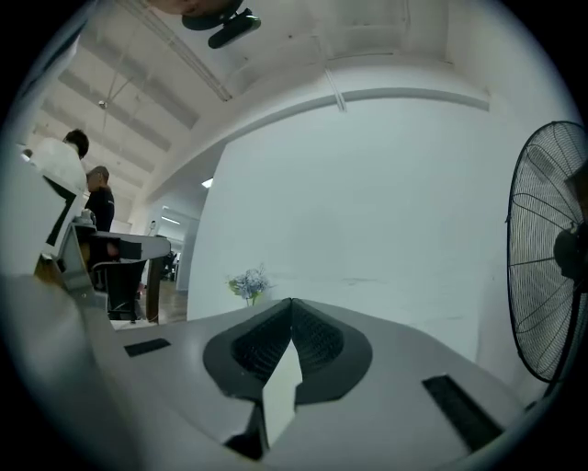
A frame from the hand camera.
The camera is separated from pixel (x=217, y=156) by 51.8 in.
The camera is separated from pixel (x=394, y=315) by 13.7 in.
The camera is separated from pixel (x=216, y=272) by 27.7 in.
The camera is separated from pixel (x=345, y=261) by 18.2 in.
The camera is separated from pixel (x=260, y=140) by 35.6 in.
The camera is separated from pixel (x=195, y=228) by 159.9 in.
